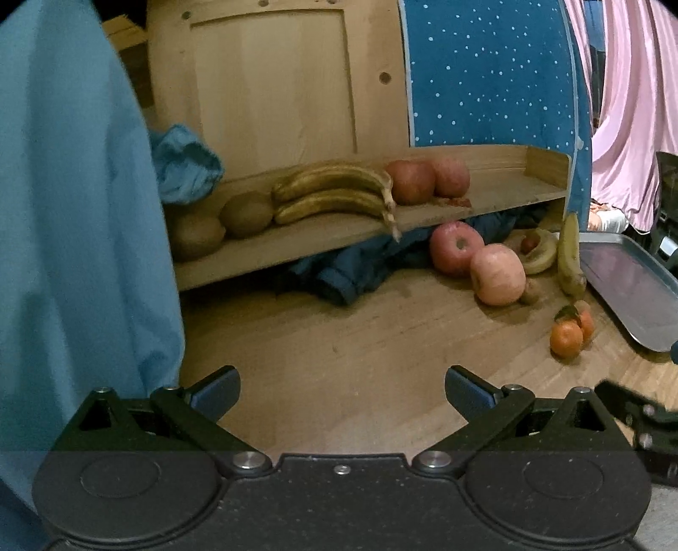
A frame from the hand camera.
Input: quick check: the surface at x=218, y=408 or the surface at x=456, y=90 closer to cam?
A: the surface at x=218, y=408 B: the surface at x=456, y=90
Output: A
Input: Quick check: how far is the surface at x=210, y=267 from the surface at x=137, y=282?
A: 7.2 in B: 1.8 in C: 3.6 in
Output: C
Input: depth of the surface at x=186, y=417
A: 2.8 in B: 1.4 in
Output: A
Input: Depth reading at the surface at x=210, y=267?
A: 12.4 in B: 6.0 in
Output: A
Input: How far is it from the surface at x=526, y=229 over to the surface at x=394, y=82?
A: 13.3 in B: 130.5 in C: 28.5 in D: 61.0 in
Output: A
Input: Quick one: depth of the surface at x=137, y=282?
A: 14.3 in B: 9.2 in
Output: B
